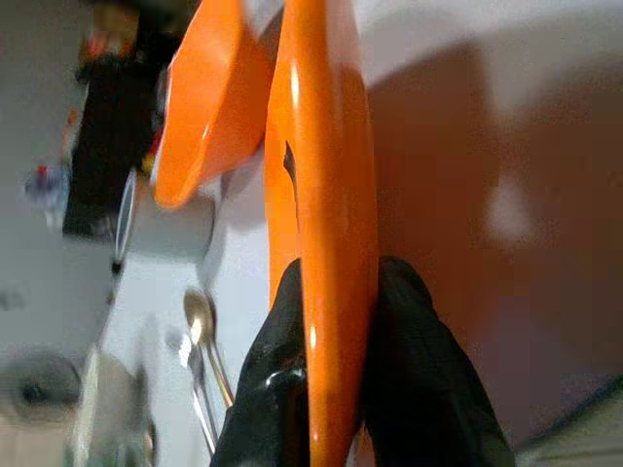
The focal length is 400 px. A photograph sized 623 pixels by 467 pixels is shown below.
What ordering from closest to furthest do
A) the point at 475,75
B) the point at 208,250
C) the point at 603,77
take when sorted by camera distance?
the point at 603,77
the point at 475,75
the point at 208,250

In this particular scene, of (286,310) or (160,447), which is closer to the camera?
(286,310)

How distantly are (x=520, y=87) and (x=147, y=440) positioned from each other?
481 mm

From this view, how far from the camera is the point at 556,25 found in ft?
0.35

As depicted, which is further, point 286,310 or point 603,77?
point 603,77

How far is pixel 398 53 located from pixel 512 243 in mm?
95

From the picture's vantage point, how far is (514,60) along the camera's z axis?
11.6 centimetres

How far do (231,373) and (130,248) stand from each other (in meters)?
0.14

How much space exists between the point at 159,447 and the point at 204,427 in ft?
0.49

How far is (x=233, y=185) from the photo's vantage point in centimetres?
34.0

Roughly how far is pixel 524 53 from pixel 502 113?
0.68 inches

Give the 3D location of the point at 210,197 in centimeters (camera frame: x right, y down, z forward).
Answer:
(-9.5, -3.4, 38.0)

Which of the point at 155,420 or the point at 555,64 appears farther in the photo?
the point at 155,420

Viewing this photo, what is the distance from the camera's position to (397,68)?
0.16m

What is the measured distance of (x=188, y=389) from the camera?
1.158 ft

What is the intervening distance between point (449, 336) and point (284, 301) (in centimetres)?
2.9

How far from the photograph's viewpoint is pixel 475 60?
12.8 centimetres

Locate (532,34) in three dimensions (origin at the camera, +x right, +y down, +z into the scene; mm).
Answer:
(63, -56, 112)

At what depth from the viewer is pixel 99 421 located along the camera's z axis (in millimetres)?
478

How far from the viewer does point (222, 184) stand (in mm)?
360

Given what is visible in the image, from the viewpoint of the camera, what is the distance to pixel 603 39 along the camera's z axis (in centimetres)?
9.6

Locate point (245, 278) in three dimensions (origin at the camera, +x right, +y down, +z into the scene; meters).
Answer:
(-0.046, 0.033, 0.288)

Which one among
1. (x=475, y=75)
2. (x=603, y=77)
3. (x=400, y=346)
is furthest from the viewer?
(x=475, y=75)
